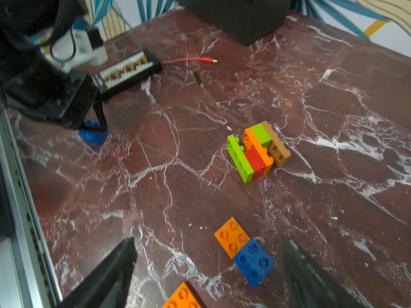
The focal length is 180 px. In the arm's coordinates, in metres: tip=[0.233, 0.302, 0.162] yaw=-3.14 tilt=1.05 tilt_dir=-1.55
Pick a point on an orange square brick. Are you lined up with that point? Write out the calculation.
Orange square brick: at (231, 237)
Going straight down, the gripper lands at: (210, 262)
Gap right in the image ~ 0.028 m
Gap up in the image ~ 0.025 m
Image right, in the arm's axes = (cos(yaw), sin(yaw)) = (cos(-3.14), sin(-3.14)) = (-1.000, -0.002)
Image up, in the arm's axes = (-sin(yaw), cos(yaw)) = (0.002, -1.000)
Move = gap right * image right + gap up * image up = 0.028 * (-1.000, -0.002) + 0.025 * (0.002, -1.000) = (-0.028, -0.025) m
Target = tip + move = (0.233, 0.302) + (-0.028, -0.025) = (0.205, 0.277) m
Distance to move = sqrt((-0.028)**2 + (-0.025)**2) = 0.038 m
Lined up (within 0.02 m)? 0.038 >= 0.02, so no
